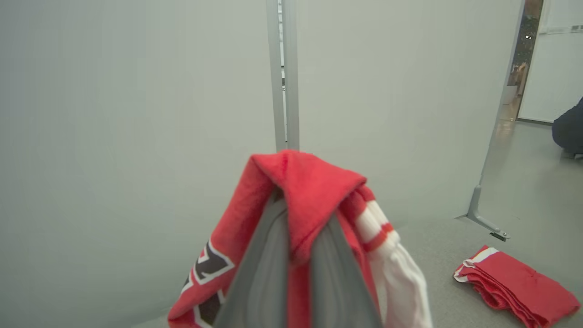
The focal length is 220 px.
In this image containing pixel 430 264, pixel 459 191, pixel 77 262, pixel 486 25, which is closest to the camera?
pixel 430 264

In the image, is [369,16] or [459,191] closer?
[369,16]

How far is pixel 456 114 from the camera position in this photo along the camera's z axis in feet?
2.947

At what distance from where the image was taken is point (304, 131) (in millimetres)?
694

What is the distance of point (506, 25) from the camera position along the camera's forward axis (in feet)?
2.516

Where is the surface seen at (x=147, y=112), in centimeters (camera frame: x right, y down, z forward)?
(-34.4, -10.7, 52.7)

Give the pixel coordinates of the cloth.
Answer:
[310, 187]

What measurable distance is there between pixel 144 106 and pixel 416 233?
0.794m

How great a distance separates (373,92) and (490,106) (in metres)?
0.625

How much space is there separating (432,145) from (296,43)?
701mm

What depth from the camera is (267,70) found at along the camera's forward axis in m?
0.604

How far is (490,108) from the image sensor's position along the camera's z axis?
0.935m

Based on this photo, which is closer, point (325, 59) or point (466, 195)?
point (325, 59)

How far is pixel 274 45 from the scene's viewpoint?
590 millimetres

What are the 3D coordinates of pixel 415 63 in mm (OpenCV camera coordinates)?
(426, -321, 751)

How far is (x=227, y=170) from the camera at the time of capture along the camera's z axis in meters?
0.642

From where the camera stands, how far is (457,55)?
2.634 ft

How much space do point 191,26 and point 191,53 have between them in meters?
0.061
